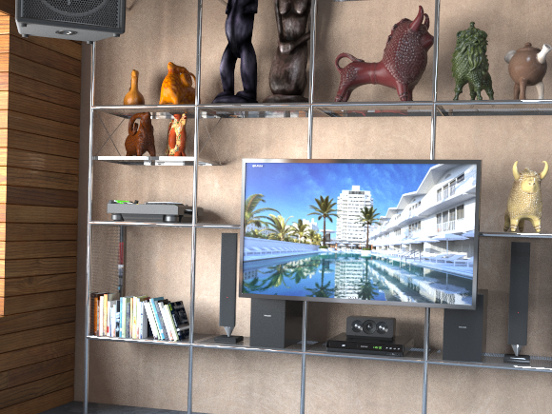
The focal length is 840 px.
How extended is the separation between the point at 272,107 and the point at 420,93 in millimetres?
741

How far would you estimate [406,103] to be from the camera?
377cm

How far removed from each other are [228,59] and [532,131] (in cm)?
150

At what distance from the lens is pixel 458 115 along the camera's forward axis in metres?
4.06

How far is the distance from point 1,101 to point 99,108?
1.51 feet

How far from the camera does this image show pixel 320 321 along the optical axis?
4240 mm

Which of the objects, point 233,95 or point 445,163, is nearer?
point 445,163

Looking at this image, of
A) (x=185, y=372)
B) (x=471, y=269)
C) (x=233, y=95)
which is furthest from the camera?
(x=185, y=372)

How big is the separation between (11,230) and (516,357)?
2428 mm

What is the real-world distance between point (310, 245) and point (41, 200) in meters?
1.47

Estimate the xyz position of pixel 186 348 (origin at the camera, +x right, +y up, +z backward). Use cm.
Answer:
(-48, -75, -445)

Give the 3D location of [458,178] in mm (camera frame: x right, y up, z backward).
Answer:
(774, 121, -3577)

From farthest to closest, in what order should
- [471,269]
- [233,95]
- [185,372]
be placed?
[185,372] > [233,95] > [471,269]

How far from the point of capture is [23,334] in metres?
4.18

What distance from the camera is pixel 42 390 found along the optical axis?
434 centimetres

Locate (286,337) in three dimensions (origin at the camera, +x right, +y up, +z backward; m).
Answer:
(0.05, -0.62, -3.96)

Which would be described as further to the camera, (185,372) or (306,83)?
(185,372)

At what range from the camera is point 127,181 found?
4584 mm

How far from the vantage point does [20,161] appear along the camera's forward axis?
4149 millimetres

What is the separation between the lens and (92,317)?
14.1ft

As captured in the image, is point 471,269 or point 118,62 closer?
point 471,269

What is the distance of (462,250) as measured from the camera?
356 centimetres

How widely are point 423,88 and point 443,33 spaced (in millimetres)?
278
